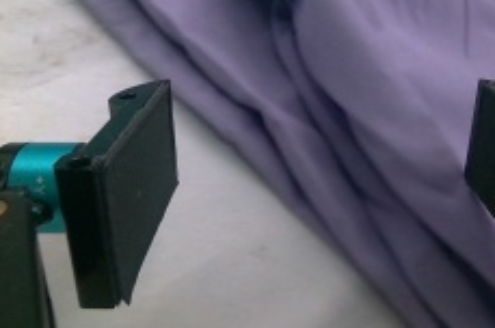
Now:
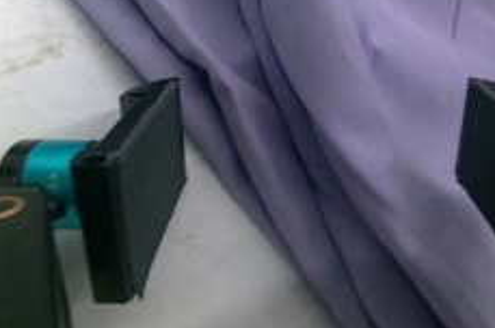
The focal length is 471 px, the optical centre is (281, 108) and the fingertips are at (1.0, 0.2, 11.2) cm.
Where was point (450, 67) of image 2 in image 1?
[467, 82]
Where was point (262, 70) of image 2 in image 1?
[305, 105]
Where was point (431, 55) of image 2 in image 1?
[448, 73]
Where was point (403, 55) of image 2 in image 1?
[424, 75]
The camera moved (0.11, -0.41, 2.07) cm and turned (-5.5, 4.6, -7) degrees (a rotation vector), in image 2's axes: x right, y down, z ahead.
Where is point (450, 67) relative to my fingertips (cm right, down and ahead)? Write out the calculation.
Match in image 1: (467, 82)
Lens distortion: small
With the camera's turn undone = (467, 82) rotated by (5.5, -4.6, 7) degrees = (430, 58)
Parallax in x = 430 - 450 = -20 px
Pixels from centre = 430 - 281 = 149 px
Depth = (focal length * move right - pixels from centre * move ahead) / parallax = (471 * 0.11 - 149 * 2.07) / (-20) = (51.81 - 308.43) / (-20) = -256.62 / (-20) = 12.8 cm
Right of the camera = (x - centre x) * depth / focal length = (450 - 281) * 12.8 / 471 = 4.6 cm
Down from the camera = (y - centre y) * depth / focal length = (67 - 108) * 12.8 / 471 = -1.1 cm
From the fingertips = (right, down, depth) - fingertips = (4.6, -1.1, 12.8) - (1.0, 0.2, 11.2) = (3.6, -1.3, 1.6) cm
If I closed now, would that point be between the fingertips? no
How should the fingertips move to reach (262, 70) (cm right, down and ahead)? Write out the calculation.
Match in image 1: (305, 105)
Lens distortion: small, but the point shifts too little to triangulate reliably
Depth ≈ 10.5 cm
Right of the camera = (x - centre x) * depth / focal length = (262 - 281) * 10.5 / 471 = -0.4 cm
Down from the camera = (y - centre y) * depth / focal length = (70 - 108) * 10.5 / 471 = -0.8 cm
From the fingertips = (right, down, depth) - fingertips = (-0.4, -0.8, 10.5) - (1.0, 0.2, 11.2) = (-1.4, -1.0, -0.7) cm
If I closed now, would that point be between the fingertips? maybe
